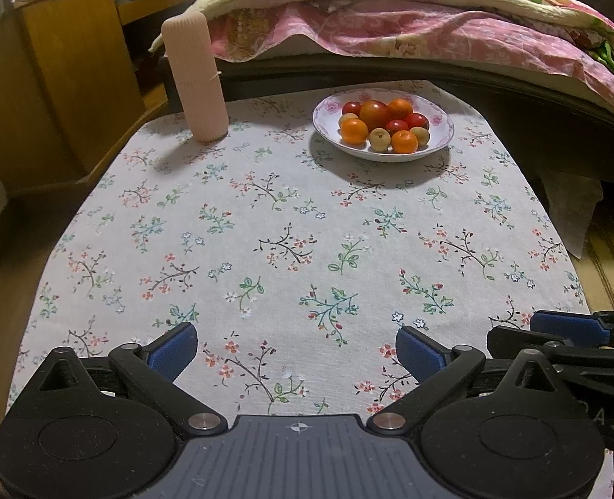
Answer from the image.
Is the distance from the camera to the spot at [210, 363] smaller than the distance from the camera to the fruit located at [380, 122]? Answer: Yes
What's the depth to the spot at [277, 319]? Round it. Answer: 24 centimetres
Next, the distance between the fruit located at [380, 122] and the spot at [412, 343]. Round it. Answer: 31 centimetres
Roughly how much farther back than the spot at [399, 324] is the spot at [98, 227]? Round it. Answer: 9 centimetres
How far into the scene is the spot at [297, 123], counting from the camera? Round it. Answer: 42 centimetres
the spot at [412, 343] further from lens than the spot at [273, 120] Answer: No
